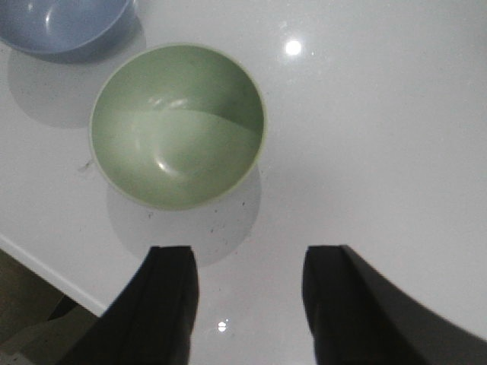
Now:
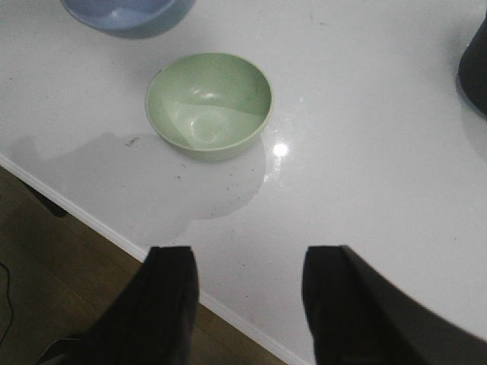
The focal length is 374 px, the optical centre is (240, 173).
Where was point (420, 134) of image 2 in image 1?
[467, 147]
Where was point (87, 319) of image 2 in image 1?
hidden
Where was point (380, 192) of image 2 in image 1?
[408, 234]
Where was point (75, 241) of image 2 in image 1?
hidden
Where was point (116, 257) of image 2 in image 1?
hidden
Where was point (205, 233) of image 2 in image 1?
hidden
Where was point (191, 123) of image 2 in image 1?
[160, 143]
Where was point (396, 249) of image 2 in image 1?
hidden
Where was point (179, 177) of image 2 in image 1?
[150, 219]
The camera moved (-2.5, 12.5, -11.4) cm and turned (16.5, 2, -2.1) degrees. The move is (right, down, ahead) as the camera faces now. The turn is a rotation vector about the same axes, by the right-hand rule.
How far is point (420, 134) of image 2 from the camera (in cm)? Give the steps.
Match in image 1: (467, 147)
Lens distortion: small
Without the rotation = (467, 147) rotated by (-16.5, -2, 2.1) degrees = (454, 264)
Shift in y = 264 - 134 = 130 px
Pixels from centre = 264 - 173 = 91 px
Depth = (focal length * move down - pixels from centre * move ahead) / shift = (374 * 12.5 - 91 * (-11.4)) / 130 = (4675 - (-1037.4)) / 130 = 5712.4 / 130 = 43.9 cm
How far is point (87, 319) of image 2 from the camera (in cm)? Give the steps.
Match in image 1: hidden, so can't triangulate
Estimated depth: about 104.6 cm
